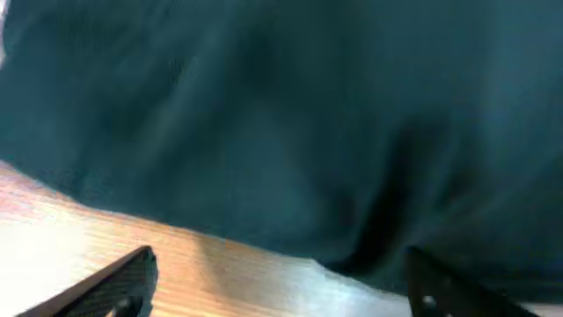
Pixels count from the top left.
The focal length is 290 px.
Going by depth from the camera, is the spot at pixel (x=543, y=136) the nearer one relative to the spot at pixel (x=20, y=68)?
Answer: No.
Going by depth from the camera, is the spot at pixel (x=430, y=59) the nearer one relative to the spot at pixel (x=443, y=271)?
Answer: No.
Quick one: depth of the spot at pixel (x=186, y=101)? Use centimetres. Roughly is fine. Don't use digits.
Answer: Eleven centimetres.
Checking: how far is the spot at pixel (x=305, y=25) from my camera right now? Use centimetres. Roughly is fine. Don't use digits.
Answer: Ten centimetres.
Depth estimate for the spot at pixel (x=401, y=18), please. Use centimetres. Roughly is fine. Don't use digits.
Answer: Ten centimetres.
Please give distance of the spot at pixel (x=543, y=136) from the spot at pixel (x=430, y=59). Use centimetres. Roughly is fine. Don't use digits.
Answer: Six centimetres.
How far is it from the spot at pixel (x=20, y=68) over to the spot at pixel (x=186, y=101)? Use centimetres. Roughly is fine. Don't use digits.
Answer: Six centimetres.
